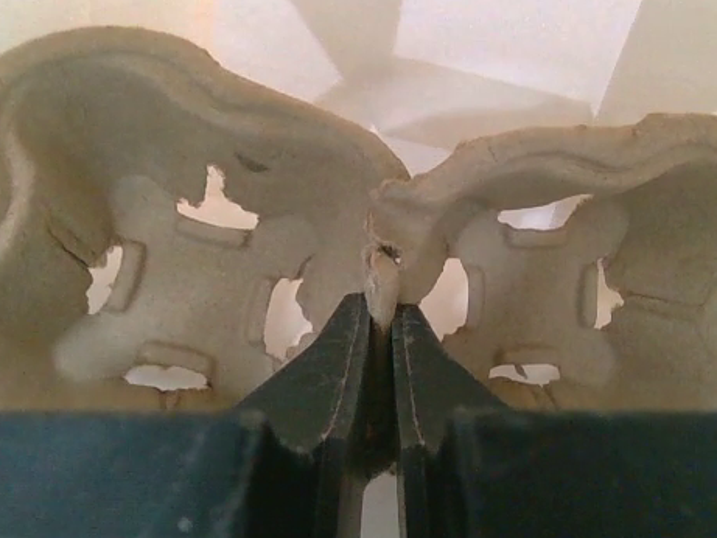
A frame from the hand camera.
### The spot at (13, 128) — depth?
14.6 cm

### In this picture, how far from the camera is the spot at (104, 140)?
15.8 cm

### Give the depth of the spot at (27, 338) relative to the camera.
16.3 cm

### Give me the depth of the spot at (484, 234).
16.4 cm

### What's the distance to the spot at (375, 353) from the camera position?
12.7 cm

